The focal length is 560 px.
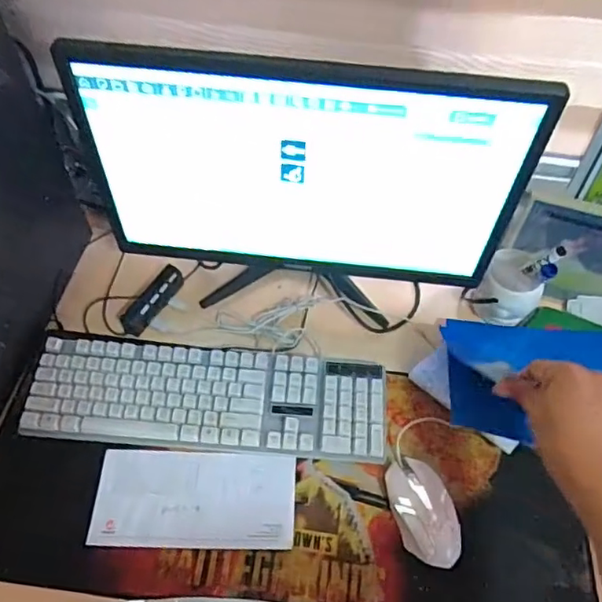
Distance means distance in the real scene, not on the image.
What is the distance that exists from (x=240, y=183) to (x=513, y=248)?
1.226 feet

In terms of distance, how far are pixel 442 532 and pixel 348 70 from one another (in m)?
0.473

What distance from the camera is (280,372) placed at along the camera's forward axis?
2.286 feet

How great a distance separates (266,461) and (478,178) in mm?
390

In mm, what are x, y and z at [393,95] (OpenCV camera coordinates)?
(86, -191, 525)

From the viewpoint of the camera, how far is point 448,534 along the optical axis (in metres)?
0.590

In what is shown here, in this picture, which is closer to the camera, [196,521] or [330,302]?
[196,521]

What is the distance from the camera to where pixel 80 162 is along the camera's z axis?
0.827 metres

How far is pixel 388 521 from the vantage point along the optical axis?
63.0 centimetres

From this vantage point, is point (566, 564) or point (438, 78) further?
point (566, 564)

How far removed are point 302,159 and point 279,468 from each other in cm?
34.7

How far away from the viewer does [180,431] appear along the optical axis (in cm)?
66.1

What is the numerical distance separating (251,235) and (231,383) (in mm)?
184

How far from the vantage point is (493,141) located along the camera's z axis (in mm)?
543

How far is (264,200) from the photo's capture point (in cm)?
63.8

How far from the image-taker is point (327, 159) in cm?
58.5

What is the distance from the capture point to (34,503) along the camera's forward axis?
63.0 cm

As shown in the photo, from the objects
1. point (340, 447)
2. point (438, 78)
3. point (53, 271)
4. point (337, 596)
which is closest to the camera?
point (438, 78)

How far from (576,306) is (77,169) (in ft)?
2.433

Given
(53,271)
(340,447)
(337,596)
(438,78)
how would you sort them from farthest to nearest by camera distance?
(53,271), (340,447), (337,596), (438,78)

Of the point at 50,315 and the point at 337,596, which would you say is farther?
the point at 50,315

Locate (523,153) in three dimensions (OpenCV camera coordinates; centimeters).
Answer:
(21.8, -14.4, 55.0)

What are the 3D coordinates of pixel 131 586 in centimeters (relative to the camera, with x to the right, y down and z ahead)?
(-17.7, 29.9, 58.9)
